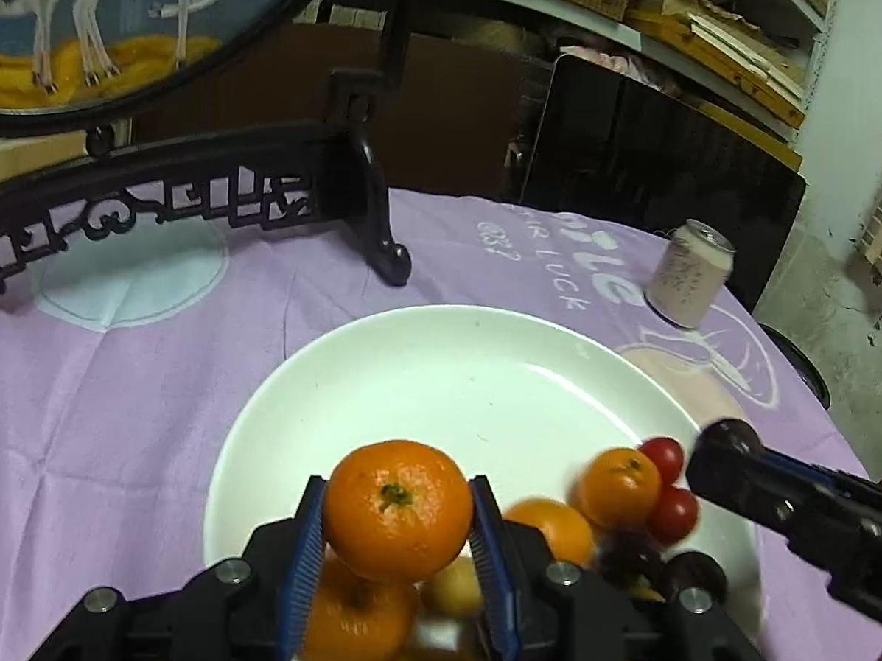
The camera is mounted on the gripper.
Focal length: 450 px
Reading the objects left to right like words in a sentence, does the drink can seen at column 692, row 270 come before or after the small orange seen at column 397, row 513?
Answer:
after
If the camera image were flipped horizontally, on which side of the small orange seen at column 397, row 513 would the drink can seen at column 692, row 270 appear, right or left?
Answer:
left
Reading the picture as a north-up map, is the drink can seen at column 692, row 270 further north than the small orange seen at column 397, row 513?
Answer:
yes
